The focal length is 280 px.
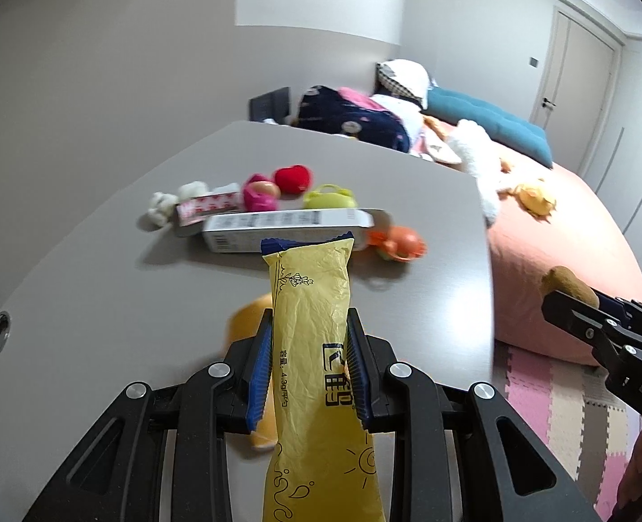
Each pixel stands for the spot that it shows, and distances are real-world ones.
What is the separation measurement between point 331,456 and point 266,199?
241mm

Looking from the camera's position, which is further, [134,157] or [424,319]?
[134,157]

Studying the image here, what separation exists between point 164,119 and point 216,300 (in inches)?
13.32

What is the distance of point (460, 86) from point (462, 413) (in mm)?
3150

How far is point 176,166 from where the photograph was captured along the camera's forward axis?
379 mm

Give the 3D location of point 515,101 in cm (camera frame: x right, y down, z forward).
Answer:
(208.9, -167.1, 201.5)

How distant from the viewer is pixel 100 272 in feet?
0.73

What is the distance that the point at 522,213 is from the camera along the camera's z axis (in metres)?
0.91

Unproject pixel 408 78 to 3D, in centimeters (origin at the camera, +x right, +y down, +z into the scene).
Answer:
(60.8, -123.8, 151.6)

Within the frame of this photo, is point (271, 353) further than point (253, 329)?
No

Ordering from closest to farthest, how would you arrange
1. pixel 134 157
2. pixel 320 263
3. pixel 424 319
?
1. pixel 320 263
2. pixel 424 319
3. pixel 134 157

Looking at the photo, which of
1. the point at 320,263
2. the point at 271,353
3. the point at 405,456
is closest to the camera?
the point at 405,456

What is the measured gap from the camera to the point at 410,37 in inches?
79.51

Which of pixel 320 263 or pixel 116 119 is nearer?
pixel 320 263

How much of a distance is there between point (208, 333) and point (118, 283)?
118mm

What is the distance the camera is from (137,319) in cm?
19.5

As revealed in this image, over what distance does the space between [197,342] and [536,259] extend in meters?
1.03

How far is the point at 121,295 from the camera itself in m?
0.21

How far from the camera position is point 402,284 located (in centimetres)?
24.8

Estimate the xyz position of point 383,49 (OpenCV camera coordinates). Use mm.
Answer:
(450, -1475, 1485)

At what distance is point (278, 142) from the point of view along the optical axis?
44.8 cm

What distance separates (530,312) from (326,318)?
43.76 inches

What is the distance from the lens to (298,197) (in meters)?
0.33
